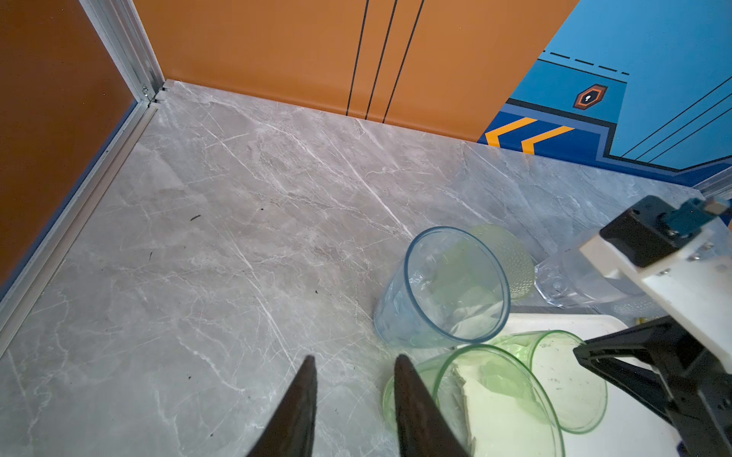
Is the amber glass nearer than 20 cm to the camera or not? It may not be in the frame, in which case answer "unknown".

unknown

So how far is the surface at x=621, y=407 from the white tray at x=554, y=321 (cm)? A rough figure will do. Number only. It may not be in the frame, in which case answer "unknown".

10

Quick check: how far is the surface at x=439, y=99 from the surface at x=67, y=355 (cm)? A rough figure will do. Number only.

57

Quick one: depth of the surface at x=311, y=227 (cm)? A rough figure will do. Number only.

34

